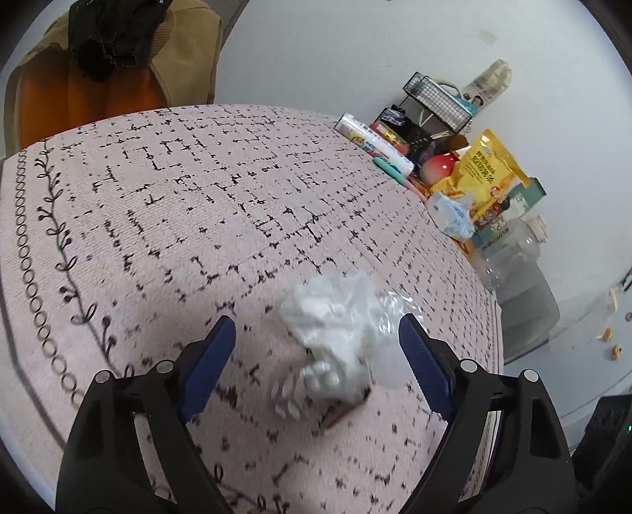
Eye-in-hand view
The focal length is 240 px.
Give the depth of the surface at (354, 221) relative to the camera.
30.2 cm

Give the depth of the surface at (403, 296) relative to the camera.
26.4 cm

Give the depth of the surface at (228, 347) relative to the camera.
10.1 cm

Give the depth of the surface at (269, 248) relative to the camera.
20.0 cm

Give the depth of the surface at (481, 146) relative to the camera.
52.7 cm

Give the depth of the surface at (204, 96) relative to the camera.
40.6 cm

